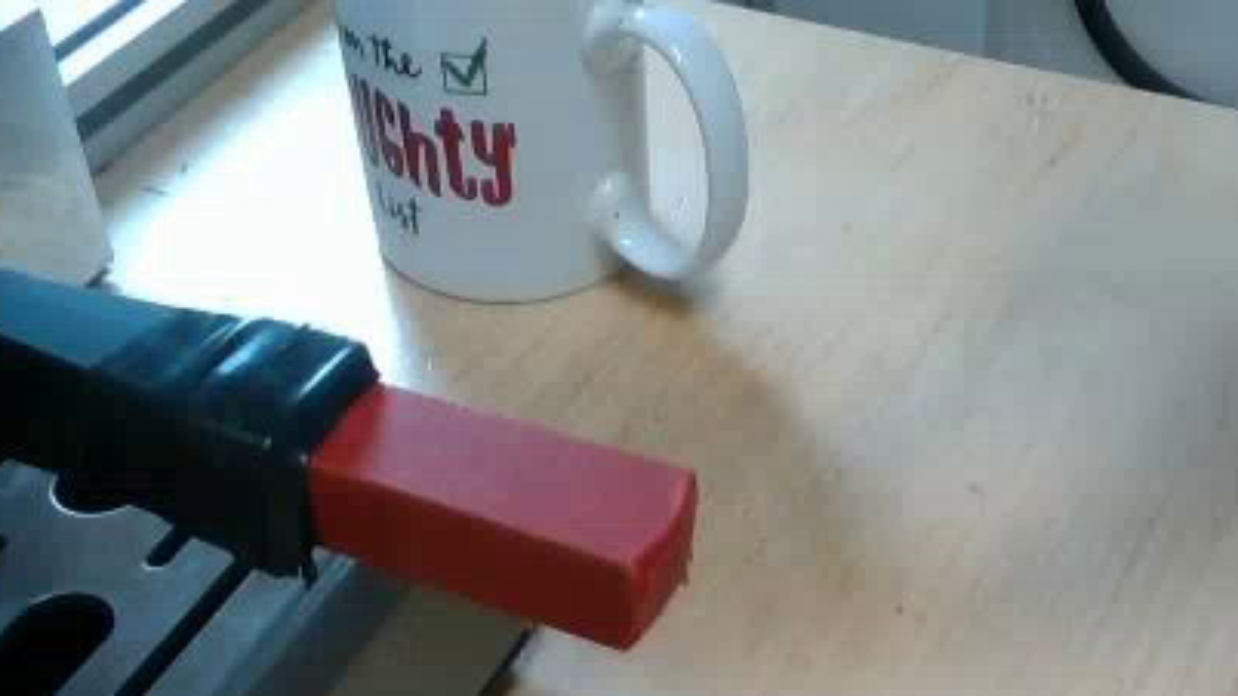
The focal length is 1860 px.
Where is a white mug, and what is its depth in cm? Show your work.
Position in the image: (497, 20)
Endpoints: (354, 100), (709, 39)
Span in pixels = sqrt((709 - 354)^2 + (100 - 39)^2) = 360 px
True span: about 9.8 cm
Depth = focal length * true span / span in pixels = 1860 * 9.8 / 360 = 50.6 cm
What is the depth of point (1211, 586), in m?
0.447
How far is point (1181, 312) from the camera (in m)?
0.526
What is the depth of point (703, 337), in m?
0.516
